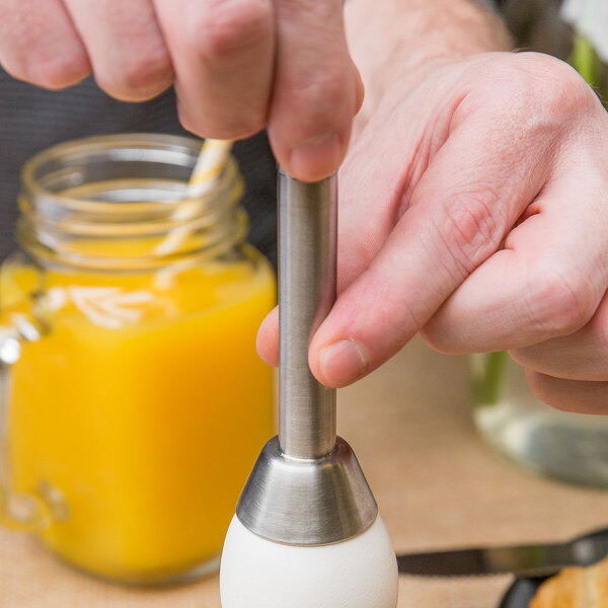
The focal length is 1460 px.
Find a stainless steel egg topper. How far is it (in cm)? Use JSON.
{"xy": [306, 441], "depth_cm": 32.8}
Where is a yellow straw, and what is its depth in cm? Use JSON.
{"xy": [197, 190], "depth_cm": 48.3}
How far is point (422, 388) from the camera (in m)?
0.618
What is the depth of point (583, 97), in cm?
38.0
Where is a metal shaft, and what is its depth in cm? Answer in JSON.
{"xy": [305, 311], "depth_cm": 32.0}
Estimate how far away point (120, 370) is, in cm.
46.7
